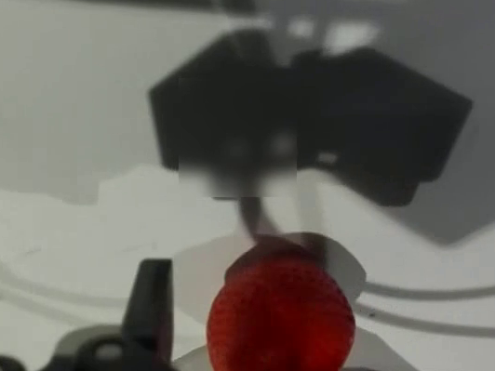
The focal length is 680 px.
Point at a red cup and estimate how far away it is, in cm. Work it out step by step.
Location: (281, 329)
Opposite edges: (219, 290), (343, 364)
Apparent size = √((343 − 219)² + (364 − 290)²) = 144 px
Physical size ≈ 4.3 cm
Distance from the camera = focal length × physical size / apparent size = 680 × 4.3 / 144 = 20.3 cm
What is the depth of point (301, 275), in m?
0.206
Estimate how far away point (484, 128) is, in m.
0.193
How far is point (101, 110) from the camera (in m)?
0.187
